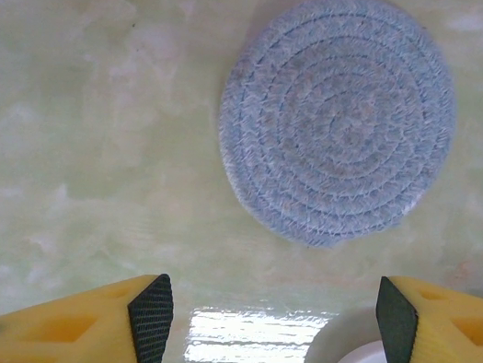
| width across the woven blue-grey coaster | 10.9 centimeters |
| the woven blue-grey coaster camera depth | 15.5 centimeters |
